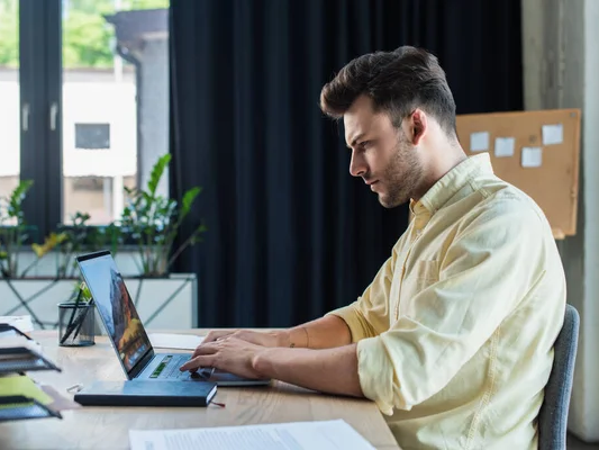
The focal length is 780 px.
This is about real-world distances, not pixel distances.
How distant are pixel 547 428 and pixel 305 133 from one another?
8.14 ft

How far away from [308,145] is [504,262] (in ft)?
8.00

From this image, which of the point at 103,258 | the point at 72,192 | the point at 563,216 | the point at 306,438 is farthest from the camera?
the point at 72,192

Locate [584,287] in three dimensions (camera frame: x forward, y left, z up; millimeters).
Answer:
(3208, -1169, -255)

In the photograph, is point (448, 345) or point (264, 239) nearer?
point (448, 345)

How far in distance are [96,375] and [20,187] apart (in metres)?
2.19

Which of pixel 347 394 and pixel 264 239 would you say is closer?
pixel 347 394

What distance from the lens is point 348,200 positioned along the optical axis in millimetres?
3643

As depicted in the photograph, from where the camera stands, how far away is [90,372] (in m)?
1.44

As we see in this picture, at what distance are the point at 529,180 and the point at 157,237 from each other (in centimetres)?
163

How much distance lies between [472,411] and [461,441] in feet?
0.17

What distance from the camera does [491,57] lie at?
3698mm

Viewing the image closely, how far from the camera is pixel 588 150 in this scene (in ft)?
10.6

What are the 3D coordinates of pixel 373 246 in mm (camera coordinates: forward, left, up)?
(3660, -347, -102)

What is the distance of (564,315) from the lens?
1.35m

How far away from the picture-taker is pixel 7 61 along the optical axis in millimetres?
3712

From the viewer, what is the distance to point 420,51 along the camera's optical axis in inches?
61.9

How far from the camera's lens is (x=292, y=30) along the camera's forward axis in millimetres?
3656

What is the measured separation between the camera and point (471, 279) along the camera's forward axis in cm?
122

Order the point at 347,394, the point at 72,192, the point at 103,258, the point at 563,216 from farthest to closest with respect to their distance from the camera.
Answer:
the point at 72,192
the point at 563,216
the point at 103,258
the point at 347,394

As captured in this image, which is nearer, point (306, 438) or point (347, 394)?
point (306, 438)

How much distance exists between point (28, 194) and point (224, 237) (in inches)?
37.6

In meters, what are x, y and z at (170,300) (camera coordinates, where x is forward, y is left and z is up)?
(3.34, 0.55, -0.32)
